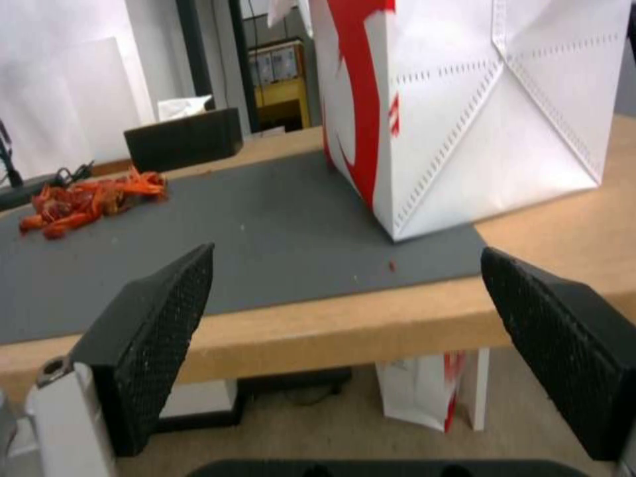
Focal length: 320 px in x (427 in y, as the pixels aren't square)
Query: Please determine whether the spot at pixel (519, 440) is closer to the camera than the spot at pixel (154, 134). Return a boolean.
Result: False
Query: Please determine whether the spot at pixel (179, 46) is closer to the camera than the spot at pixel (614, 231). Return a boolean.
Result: False
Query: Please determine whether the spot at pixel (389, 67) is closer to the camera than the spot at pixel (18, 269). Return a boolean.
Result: True
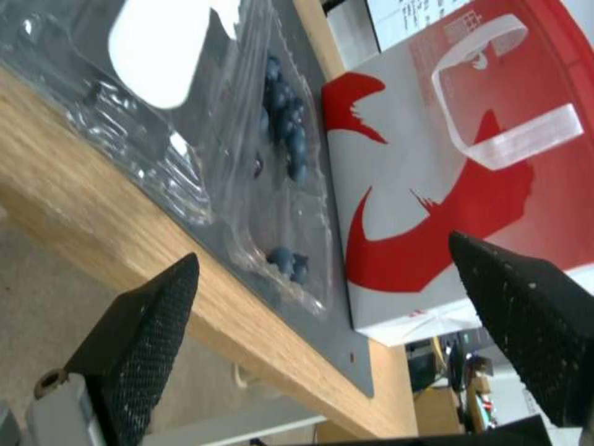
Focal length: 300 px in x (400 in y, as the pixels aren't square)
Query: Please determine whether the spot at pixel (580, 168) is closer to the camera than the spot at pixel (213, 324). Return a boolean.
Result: False
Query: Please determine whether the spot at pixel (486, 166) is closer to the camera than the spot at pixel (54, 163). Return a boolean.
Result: False
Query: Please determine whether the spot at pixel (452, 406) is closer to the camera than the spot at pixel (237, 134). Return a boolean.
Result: False
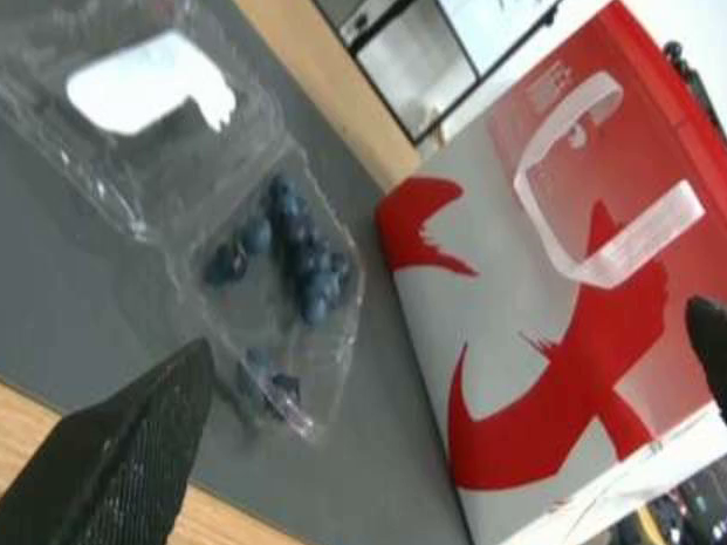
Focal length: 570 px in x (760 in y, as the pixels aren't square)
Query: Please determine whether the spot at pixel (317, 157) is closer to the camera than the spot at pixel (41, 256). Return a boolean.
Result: False
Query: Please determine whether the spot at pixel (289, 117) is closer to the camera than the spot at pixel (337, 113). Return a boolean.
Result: True
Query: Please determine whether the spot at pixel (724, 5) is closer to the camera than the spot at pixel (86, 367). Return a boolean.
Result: False
